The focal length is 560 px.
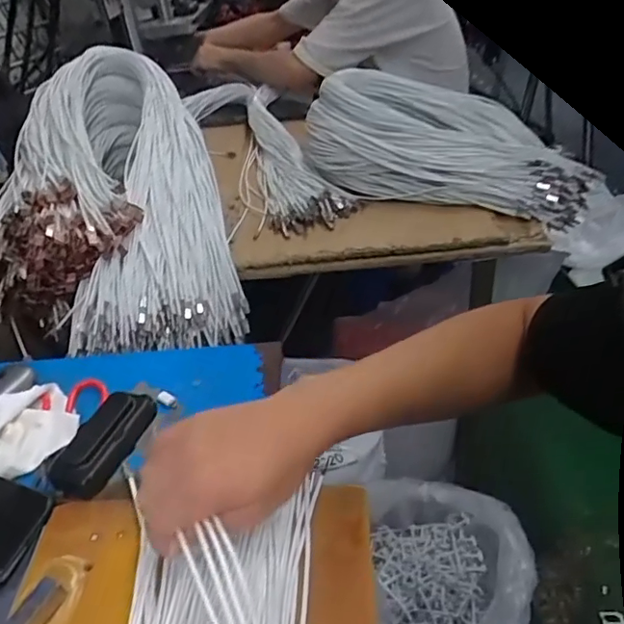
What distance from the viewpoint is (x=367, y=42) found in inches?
44.61

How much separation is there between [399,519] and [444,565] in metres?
0.101

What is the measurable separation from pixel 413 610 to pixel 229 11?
181.2 centimetres

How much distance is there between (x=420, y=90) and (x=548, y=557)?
1007 mm

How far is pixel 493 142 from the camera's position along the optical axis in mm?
895

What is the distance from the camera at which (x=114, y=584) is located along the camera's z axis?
0.420 m

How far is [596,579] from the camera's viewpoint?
3.829 feet

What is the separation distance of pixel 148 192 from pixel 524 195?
537 millimetres

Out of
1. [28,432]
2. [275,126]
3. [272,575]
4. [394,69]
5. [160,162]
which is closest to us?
[272,575]

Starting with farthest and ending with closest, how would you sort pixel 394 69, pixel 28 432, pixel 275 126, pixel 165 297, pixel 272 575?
pixel 394 69, pixel 275 126, pixel 165 297, pixel 28 432, pixel 272 575

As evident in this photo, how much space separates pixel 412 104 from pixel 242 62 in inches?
19.19

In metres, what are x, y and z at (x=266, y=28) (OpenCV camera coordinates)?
(-0.116, -0.717, 1.409)

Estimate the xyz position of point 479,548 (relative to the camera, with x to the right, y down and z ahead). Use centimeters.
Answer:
(26.0, 36.8, 86.7)

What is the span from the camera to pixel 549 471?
1076 millimetres

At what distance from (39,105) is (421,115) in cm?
60.6

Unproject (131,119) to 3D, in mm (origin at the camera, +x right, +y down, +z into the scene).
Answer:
(-310, -330, 956)

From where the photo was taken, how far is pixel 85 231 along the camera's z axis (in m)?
0.708

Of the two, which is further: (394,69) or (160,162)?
(394,69)

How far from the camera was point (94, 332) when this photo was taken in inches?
27.63

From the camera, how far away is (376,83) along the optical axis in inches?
38.22

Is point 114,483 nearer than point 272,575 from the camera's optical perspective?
No

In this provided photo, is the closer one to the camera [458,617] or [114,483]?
[114,483]

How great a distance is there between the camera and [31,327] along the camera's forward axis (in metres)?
0.771
